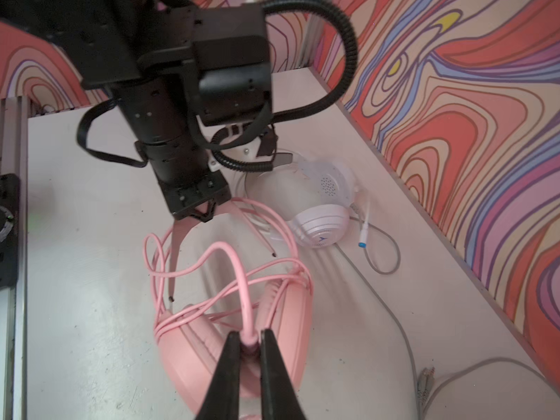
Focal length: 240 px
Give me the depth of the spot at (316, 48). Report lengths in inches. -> 28.1 inches
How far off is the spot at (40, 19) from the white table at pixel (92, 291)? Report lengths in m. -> 0.348 metres
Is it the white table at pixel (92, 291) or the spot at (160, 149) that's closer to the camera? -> the spot at (160, 149)
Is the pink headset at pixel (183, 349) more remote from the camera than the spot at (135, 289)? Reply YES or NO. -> NO
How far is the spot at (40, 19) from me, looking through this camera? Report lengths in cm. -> 10.5 centimetres
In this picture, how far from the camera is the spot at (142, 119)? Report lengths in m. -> 0.173 metres
